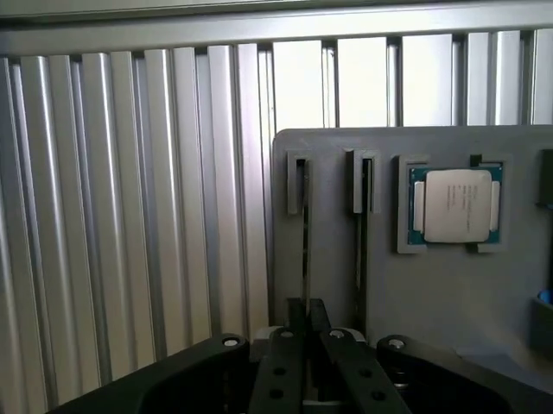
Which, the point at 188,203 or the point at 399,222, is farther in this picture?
the point at 188,203

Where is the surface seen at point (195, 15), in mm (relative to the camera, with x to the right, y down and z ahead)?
(-50, -122, 210)

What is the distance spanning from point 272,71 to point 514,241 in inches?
7.20

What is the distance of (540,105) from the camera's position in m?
0.21

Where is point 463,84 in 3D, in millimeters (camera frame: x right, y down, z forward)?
(117, -79, 210)

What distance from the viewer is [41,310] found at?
0.756 feet

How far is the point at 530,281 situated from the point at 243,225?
0.598 feet

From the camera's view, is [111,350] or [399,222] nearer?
[399,222]

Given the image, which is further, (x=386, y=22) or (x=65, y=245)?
(x=65, y=245)

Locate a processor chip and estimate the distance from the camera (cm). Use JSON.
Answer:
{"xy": [454, 204], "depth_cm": 19.2}

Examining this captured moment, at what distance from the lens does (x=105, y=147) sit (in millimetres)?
219

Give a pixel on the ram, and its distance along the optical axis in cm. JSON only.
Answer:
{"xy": [305, 233], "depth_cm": 20.8}

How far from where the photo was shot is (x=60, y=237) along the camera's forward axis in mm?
225

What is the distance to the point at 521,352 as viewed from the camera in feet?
0.70

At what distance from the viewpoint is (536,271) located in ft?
0.68

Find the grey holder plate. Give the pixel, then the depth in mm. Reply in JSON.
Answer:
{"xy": [433, 294], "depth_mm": 211}

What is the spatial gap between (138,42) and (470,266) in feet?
0.82

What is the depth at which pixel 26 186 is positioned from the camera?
0.22 meters

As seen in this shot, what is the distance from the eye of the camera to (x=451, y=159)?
203mm

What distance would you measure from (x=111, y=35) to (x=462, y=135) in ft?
0.74
